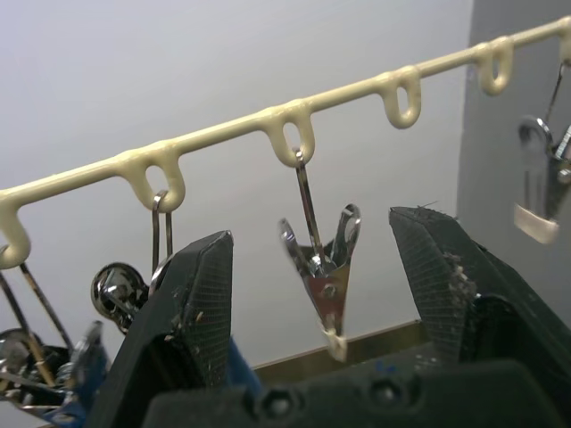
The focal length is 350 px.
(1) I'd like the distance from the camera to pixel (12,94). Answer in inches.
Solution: It's roughly 22.8 in from the lens.
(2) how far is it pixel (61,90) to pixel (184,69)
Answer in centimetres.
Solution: Approximately 21.5 cm.
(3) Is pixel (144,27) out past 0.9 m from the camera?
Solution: no
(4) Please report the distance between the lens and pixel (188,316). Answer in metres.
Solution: Looks like 0.067 m.
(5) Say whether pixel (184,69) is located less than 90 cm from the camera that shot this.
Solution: yes
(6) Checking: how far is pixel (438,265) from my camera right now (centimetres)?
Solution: That's 7.3 cm.
